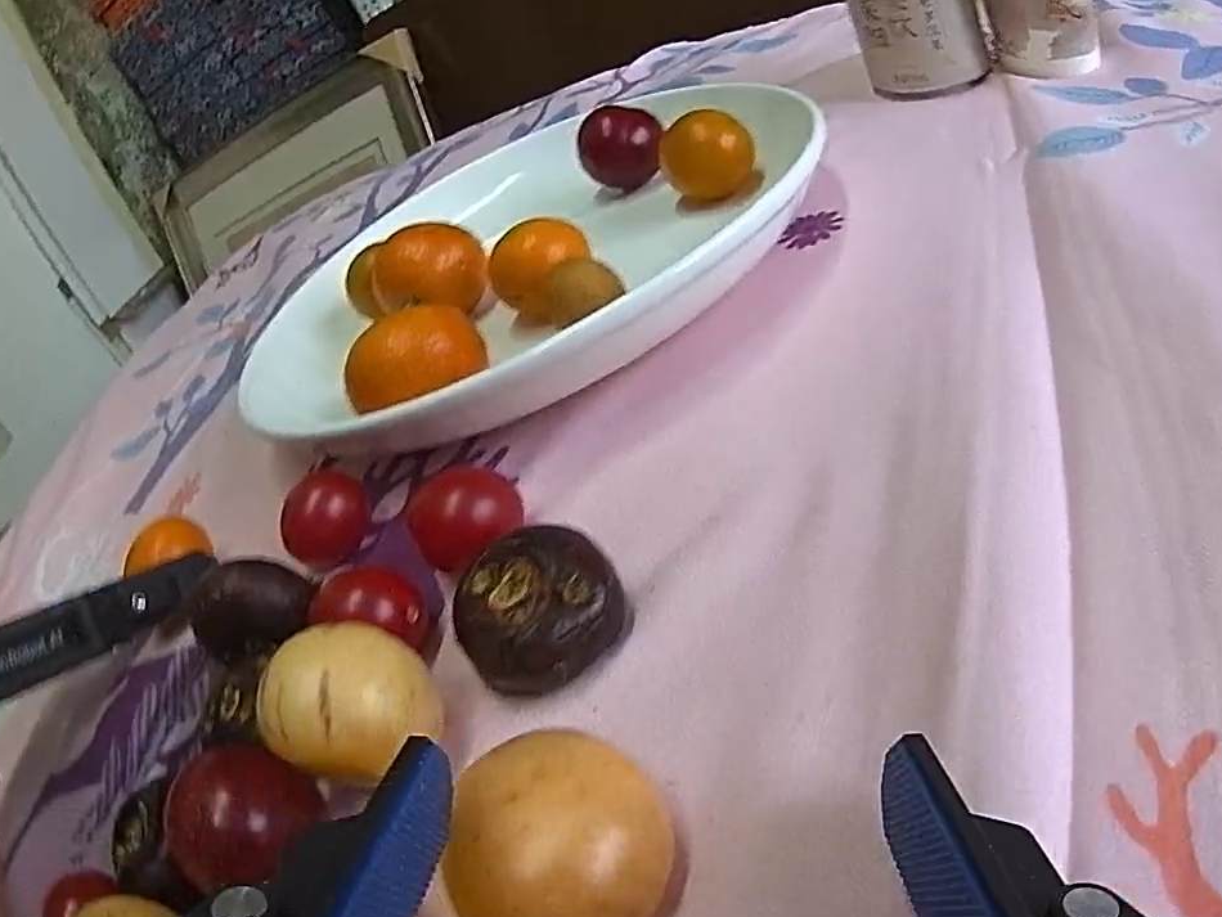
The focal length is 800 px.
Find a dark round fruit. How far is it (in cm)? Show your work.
Pixel: (539, 606)
Endpoints: (467, 654), (608, 561)
Apparent size = √((608 − 467)² + (654 − 561)²) = 169 px
Actual size ≈ 3.7 cm
Depth = focal length × actual size / apparent size = 800 × 3.7 / 169 = 17.5 cm
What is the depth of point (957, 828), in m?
0.088
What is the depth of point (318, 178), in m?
1.148
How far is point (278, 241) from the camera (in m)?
0.584
